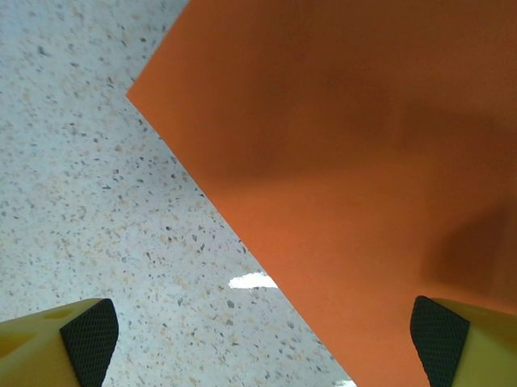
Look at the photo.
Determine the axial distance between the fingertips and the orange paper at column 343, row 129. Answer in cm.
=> 3.1 centimeters
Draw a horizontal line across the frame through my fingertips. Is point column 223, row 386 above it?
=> no
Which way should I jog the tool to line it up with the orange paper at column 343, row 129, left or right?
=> right
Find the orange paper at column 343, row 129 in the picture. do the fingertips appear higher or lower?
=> lower
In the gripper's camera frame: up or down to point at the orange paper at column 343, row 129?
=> up
